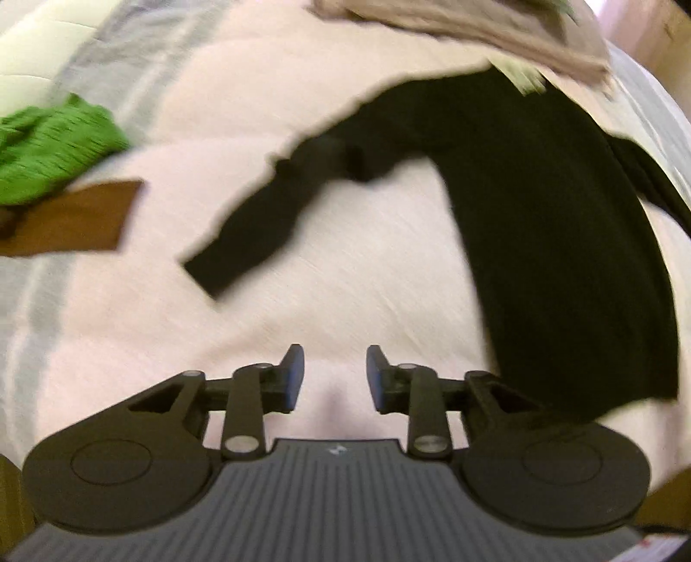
how far away is the spot at 144,155 from the camera in this shot
I need it in cm. Leave out the unit.
Answer: 33.7
What is the direct line distance between the spot at 220,456 and the spot at 604,400, in cm? Leave out the unit.
Answer: 35.0
What distance is the spot at 327,409 from the camera at, in cm? Leave out the unit.
Answer: 23.5
What's nearer the camera in this picture, the spot at 220,456 or the spot at 211,375?
Answer: spot at 220,456
Nearer to camera: the spot at 584,177, or the spot at 604,400?
Answer: spot at 604,400
Tell me how far it is between the spot at 584,177 and the spot at 327,409. I need it in cm. Leave out the unit.
Answer: 44.1
Estimate the distance that separates the spot at 144,155 and the spot at 388,59. I need it in cm. Leave out the unit.
Answer: 39.9
How much distance separates the camera from the spot at 388,59, in cm? Leave out the unit.
Answer: 42.9
